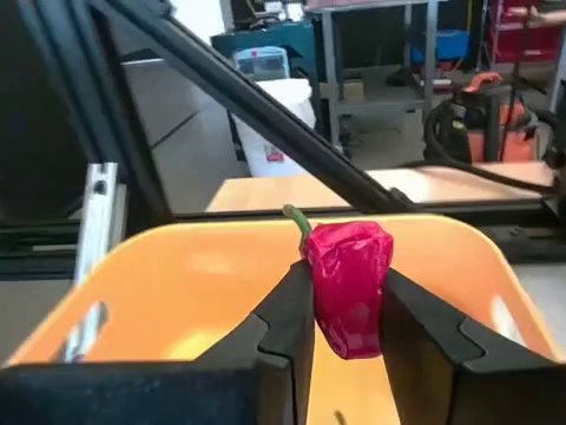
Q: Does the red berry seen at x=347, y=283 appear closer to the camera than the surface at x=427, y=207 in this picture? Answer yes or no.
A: yes
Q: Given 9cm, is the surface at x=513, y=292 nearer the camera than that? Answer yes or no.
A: no
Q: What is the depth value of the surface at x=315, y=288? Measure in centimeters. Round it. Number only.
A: 10
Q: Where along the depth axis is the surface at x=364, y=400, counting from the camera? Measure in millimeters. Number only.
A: 202
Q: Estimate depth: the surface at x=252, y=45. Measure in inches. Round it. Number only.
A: 82
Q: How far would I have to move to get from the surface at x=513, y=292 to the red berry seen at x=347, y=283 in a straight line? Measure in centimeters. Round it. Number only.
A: 10
